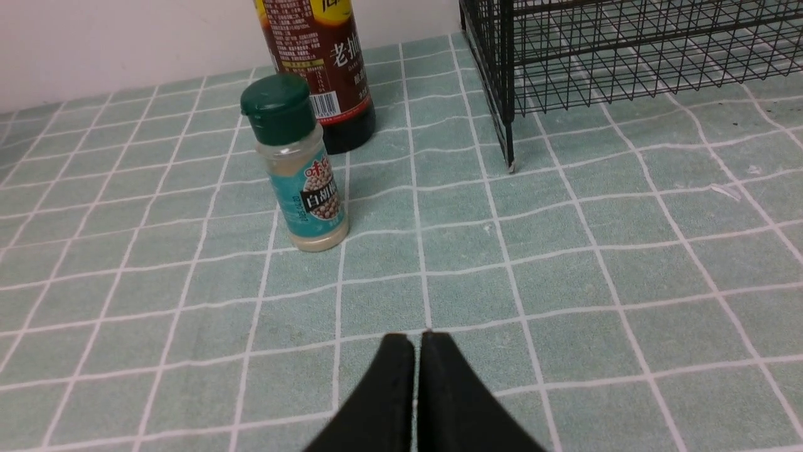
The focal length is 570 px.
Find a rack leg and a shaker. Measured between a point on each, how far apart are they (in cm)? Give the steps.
Rack leg: at (510, 165), depth ~ 37.8 cm
Shaker: at (301, 169), depth ~ 31.0 cm
Difference in the image plane ~ 12.8 cm
Depth difference = 37.8 - 31.0 = 6.8 cm
Distance = sqrt(difference in the image plane**2 + depth difference**2) = sqrt(12.8**2 + 6.8**2) = 14.5 cm
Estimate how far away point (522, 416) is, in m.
0.251
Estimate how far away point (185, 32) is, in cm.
53.6
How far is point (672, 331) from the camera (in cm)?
27.2
